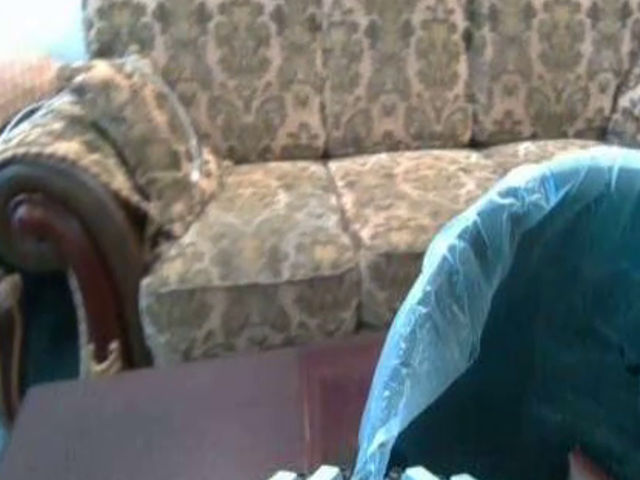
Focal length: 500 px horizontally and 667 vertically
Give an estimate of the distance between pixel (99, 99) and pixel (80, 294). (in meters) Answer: 0.35 meters
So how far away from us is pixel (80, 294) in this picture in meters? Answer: 1.18 meters
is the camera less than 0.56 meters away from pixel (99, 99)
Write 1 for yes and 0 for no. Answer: 0
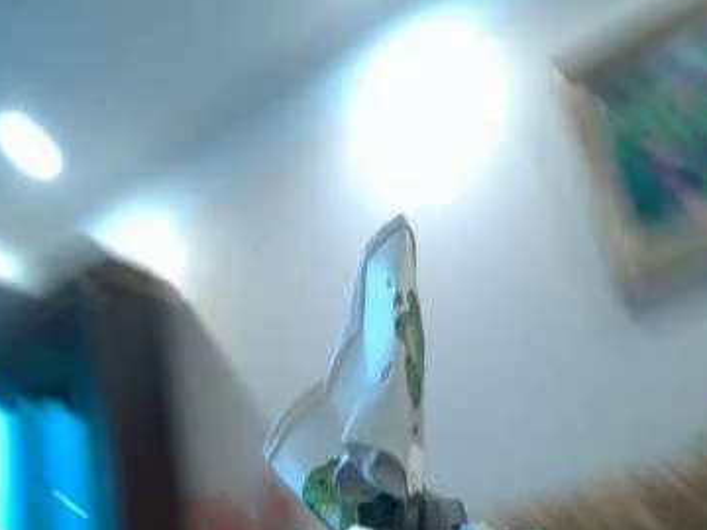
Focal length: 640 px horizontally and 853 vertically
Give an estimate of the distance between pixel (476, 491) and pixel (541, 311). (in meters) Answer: 0.47 meters
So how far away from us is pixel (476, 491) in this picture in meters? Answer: 1.98 meters
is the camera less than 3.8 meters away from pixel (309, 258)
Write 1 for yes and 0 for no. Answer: 1
